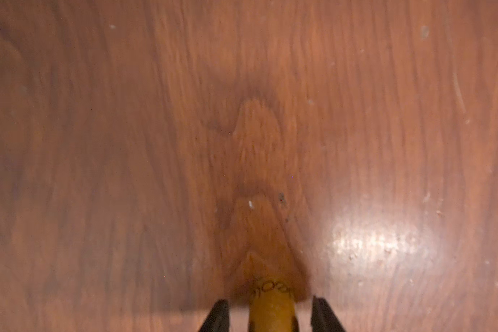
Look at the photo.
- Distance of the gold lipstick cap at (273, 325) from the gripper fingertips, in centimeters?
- 1.3 cm.
